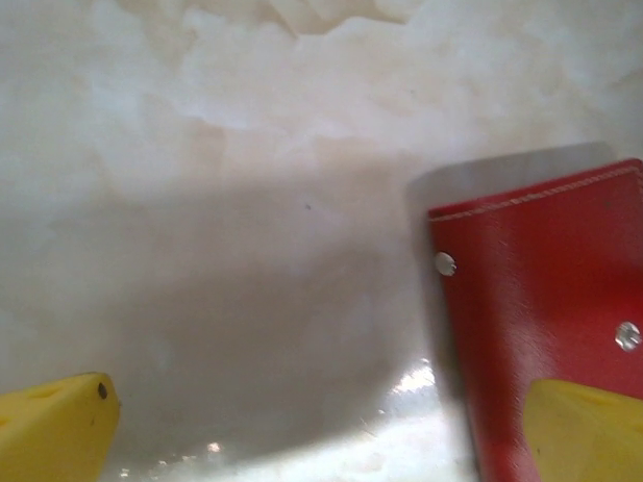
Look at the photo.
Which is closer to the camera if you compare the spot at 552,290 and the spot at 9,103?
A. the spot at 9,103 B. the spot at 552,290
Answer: A.
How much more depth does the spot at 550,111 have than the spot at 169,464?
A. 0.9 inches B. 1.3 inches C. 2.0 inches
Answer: B.
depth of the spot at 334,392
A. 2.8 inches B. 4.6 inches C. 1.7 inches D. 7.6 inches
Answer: B.
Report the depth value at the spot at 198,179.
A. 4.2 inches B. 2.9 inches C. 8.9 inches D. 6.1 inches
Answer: A.
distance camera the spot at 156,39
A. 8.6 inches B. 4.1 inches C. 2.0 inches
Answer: B.
